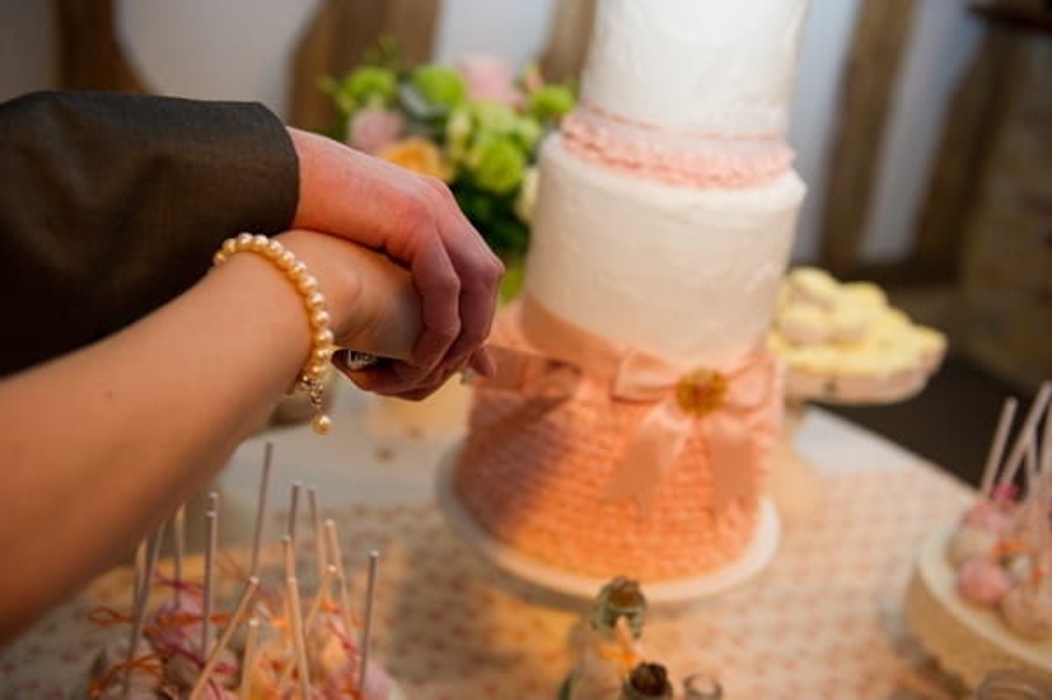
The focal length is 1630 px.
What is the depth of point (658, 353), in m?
1.322
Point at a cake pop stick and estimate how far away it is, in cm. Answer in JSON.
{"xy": [209, 579], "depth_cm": 108.2}
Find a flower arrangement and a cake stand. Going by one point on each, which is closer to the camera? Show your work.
Flower arrangement: at (456, 132), depth ~ 167.2 cm
Cake stand: at (586, 581), depth ~ 133.1 cm
Compare the depths: 133.1 < 167.2
Closer to the camera: cake stand
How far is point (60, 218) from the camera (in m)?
0.960
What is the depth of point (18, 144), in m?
0.951
